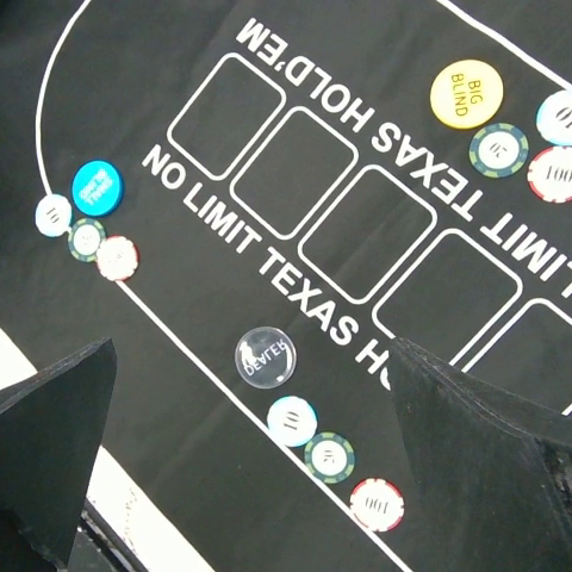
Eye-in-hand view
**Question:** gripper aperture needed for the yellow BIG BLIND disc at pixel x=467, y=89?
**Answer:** approx. 2.1 inches

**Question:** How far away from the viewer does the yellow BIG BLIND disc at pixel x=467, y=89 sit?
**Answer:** approx. 13.6 inches

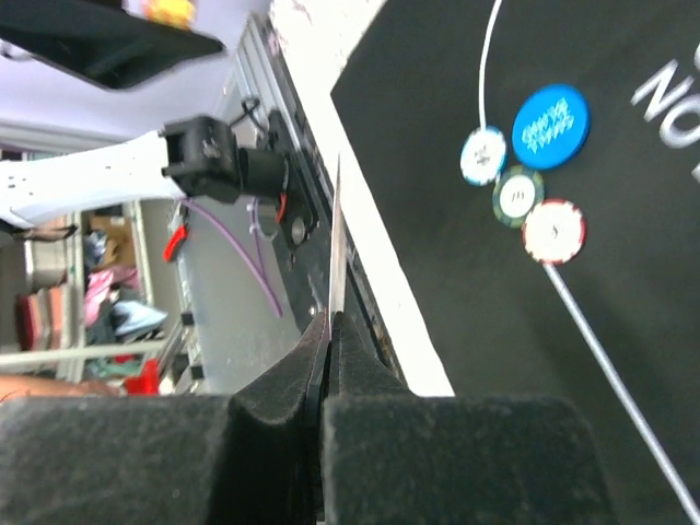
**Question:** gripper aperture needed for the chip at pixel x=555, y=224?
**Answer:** approx. 1.6 inches

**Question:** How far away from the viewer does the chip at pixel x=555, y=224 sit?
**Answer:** approx. 10.8 inches

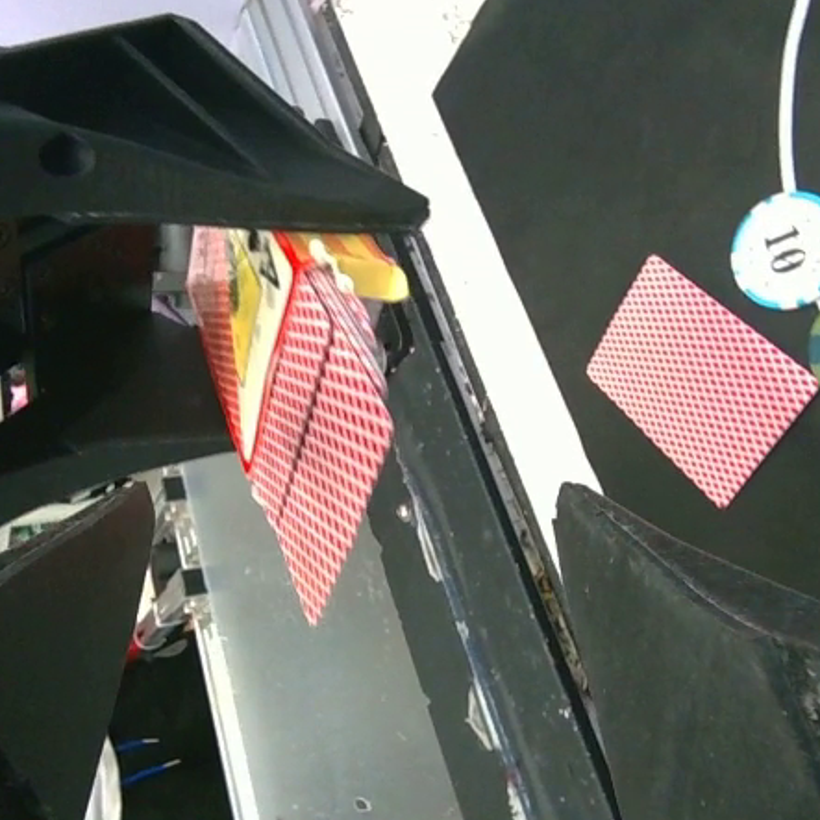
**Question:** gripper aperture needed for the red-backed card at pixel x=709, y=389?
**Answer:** approx. 2.4 inches

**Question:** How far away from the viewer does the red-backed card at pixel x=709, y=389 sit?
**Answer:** approx. 11.0 inches

